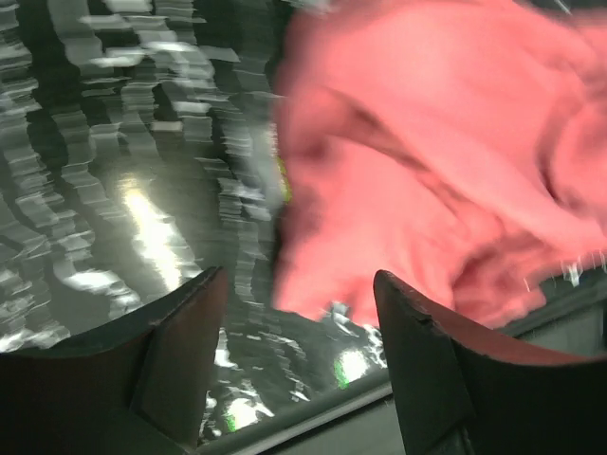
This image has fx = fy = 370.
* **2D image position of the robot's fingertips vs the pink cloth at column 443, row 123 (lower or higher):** lower
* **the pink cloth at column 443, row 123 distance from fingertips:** 18.2 centimeters
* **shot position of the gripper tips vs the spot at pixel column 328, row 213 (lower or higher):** lower
